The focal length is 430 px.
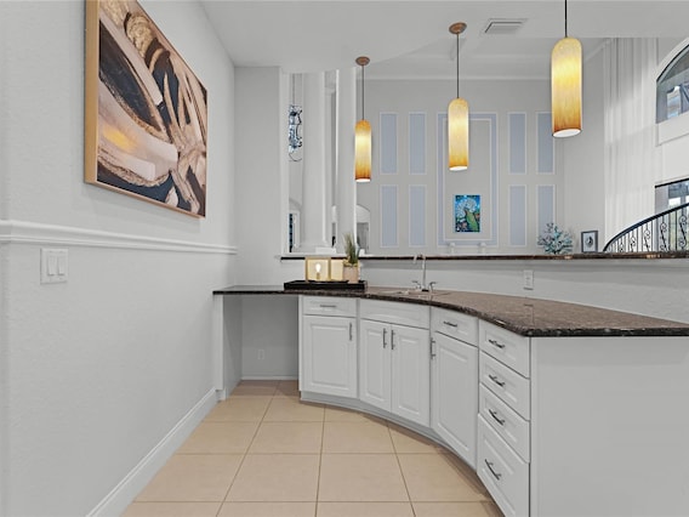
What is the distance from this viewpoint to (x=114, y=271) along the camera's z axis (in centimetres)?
184

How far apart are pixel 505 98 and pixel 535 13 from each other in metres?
5.67

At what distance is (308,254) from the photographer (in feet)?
13.4

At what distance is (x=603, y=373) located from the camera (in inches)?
62.4

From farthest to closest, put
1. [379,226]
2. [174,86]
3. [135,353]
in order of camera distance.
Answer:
1. [379,226]
2. [174,86]
3. [135,353]

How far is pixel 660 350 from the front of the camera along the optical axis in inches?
62.5

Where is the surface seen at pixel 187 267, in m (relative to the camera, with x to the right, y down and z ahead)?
(-1.00, 0.06, 2.71)

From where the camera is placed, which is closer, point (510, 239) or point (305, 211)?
point (305, 211)

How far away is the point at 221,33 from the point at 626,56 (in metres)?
6.58

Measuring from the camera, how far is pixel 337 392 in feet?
10.4

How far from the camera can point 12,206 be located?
1266 millimetres

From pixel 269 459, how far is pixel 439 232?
6.42 meters

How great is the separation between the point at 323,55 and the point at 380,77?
4987 mm

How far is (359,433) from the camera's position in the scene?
2.76 metres

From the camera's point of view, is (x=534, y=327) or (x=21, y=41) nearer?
(x=21, y=41)

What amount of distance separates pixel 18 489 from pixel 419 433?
2114 mm

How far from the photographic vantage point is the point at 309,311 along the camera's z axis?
3277 millimetres

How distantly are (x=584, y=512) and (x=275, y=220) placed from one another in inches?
121

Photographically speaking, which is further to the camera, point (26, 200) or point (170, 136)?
point (170, 136)

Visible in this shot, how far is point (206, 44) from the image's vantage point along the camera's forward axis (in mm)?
3095

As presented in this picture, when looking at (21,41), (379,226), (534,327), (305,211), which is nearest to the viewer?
(21,41)

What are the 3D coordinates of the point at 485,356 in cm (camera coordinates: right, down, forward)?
(66, 46, 202)

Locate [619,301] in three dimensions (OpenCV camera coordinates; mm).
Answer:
(1317, 206, 2063)
